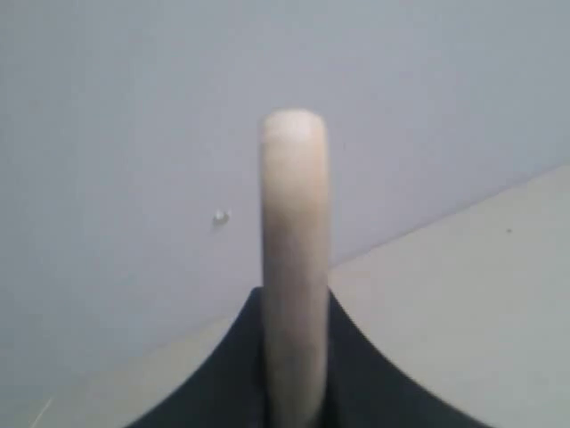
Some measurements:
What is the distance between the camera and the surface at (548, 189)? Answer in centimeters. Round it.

40 centimeters from the camera.

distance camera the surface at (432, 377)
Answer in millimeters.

Close to 328 millimeters.

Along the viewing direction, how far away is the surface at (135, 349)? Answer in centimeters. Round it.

70 centimeters or so.

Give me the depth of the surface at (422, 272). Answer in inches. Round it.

About 17 inches.

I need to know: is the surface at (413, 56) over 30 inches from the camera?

no

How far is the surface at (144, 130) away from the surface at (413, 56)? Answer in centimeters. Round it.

roughly 29 centimeters

